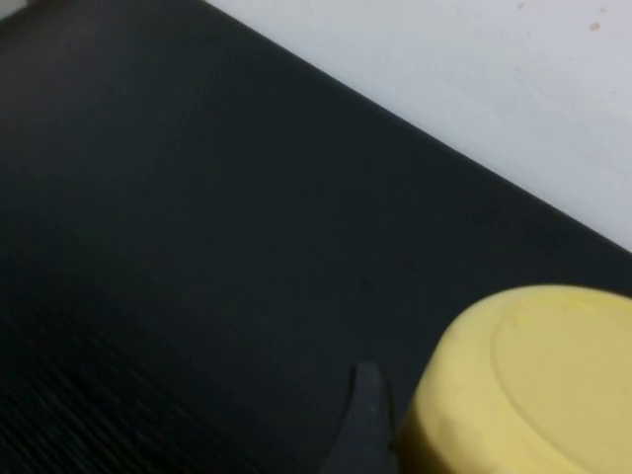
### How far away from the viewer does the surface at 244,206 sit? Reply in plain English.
0.357 m.

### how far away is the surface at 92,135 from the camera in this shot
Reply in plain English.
Around 0.379 m.

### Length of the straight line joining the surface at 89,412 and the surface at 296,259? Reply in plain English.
It comes to 0.132 m.

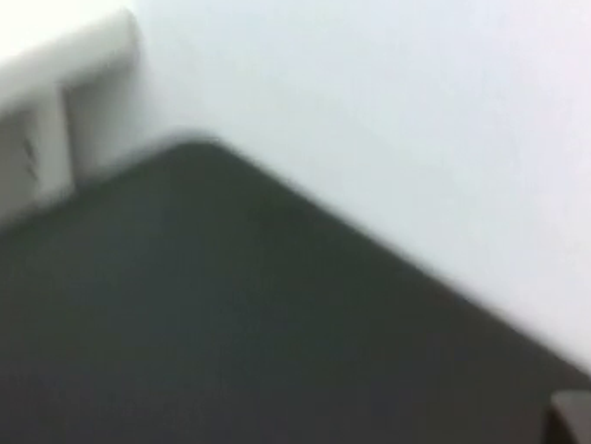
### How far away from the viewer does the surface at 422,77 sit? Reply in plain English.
0.574 m.

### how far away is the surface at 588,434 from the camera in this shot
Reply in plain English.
Around 0.106 m.

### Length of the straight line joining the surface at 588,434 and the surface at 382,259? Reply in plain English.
It comes to 0.581 m.

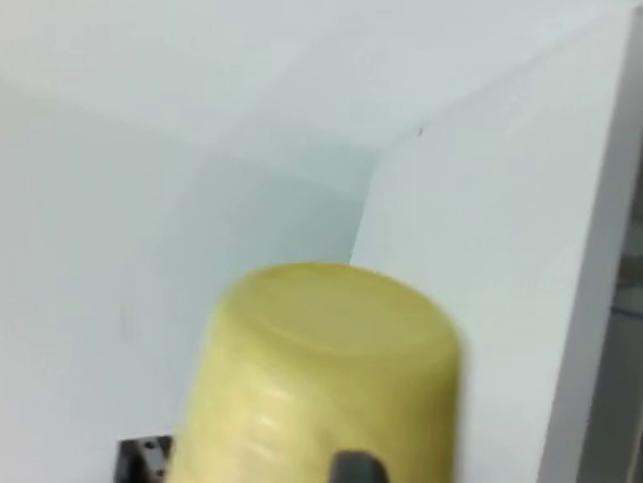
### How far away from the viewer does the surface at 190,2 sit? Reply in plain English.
0.910 m.

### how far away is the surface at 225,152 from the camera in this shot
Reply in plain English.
Around 1.307 m.

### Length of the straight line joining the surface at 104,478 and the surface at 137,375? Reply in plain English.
It comes to 0.132 m.

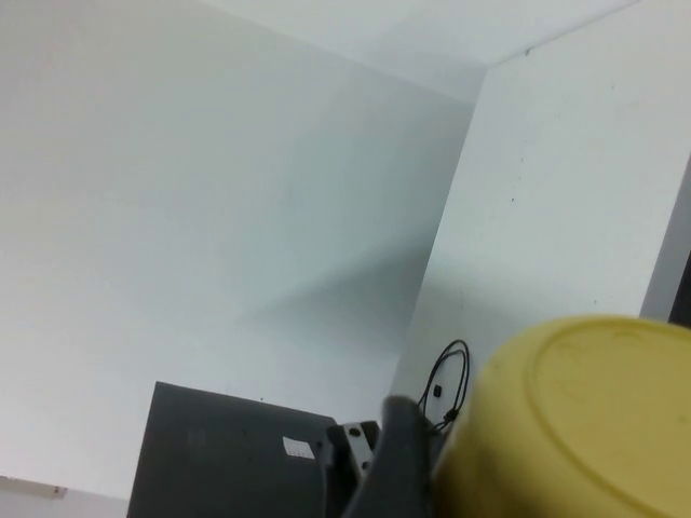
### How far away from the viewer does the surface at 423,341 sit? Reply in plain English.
1.134 m.

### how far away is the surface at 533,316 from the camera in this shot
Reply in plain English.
Around 0.814 m.

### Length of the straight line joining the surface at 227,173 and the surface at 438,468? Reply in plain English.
It comes to 1.031 m.

